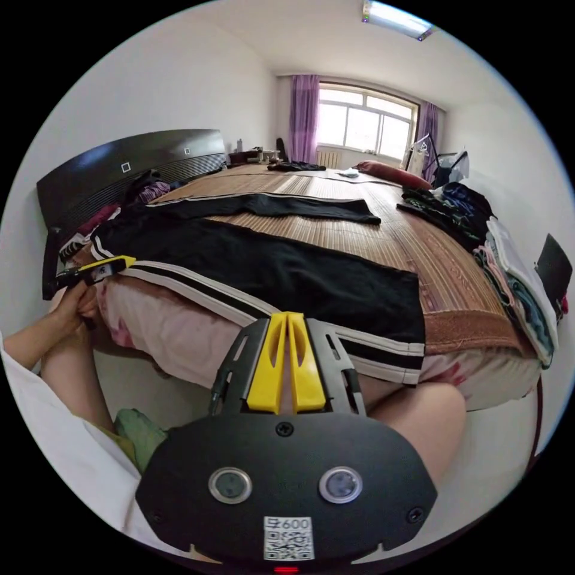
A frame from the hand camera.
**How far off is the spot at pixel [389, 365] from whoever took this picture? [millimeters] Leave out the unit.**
181

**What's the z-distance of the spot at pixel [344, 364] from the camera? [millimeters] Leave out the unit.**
73

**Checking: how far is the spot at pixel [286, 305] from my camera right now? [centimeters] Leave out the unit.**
26.4

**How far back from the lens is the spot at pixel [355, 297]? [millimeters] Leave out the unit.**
258

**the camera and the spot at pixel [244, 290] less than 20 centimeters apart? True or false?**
false

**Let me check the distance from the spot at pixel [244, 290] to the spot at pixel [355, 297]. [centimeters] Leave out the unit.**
18.4

